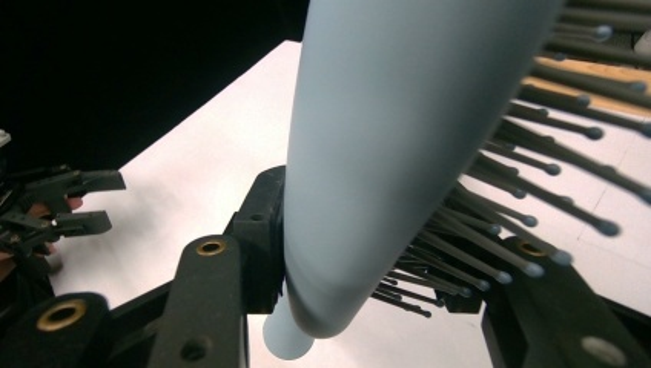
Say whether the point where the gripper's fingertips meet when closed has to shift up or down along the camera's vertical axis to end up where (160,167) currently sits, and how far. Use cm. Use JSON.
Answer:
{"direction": "up", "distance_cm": 2.9}

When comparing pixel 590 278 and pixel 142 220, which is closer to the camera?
pixel 590 278

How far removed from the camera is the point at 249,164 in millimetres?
418

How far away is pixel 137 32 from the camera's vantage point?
0.964m

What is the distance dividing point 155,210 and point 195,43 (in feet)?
2.864

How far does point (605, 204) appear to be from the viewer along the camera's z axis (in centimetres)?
26.2

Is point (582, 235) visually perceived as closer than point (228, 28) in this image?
Yes

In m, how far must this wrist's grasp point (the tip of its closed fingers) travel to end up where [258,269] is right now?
0.044

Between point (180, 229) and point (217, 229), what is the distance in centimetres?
5.0

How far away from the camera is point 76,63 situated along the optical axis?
891 mm

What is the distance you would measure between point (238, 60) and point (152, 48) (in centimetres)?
31.5

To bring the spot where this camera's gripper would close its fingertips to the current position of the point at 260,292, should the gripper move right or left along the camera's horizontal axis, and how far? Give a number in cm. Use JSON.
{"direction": "left", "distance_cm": 2.4}

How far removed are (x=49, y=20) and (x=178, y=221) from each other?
81.3 centimetres

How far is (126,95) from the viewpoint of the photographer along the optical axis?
3.295ft

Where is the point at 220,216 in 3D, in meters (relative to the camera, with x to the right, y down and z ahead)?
(-0.117, 0.037, 0.374)

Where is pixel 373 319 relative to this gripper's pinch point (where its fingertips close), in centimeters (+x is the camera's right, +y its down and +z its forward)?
(2.9, 9.9, 14.6)

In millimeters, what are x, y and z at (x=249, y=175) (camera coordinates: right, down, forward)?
(-91, -10, 404)

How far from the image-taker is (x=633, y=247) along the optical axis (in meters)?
0.237

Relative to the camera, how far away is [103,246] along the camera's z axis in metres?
0.399

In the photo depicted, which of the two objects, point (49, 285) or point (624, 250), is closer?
point (624, 250)

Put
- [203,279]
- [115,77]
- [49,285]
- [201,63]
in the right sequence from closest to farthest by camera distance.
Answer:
[203,279] < [49,285] < [115,77] < [201,63]

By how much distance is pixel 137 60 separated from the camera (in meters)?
0.990

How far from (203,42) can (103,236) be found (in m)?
0.898

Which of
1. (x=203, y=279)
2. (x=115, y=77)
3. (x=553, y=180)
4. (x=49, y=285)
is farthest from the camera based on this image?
(x=115, y=77)

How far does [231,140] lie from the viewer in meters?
0.462

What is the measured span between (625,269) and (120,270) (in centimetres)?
45.6

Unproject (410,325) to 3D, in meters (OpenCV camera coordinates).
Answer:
(0.064, 0.106, 0.247)
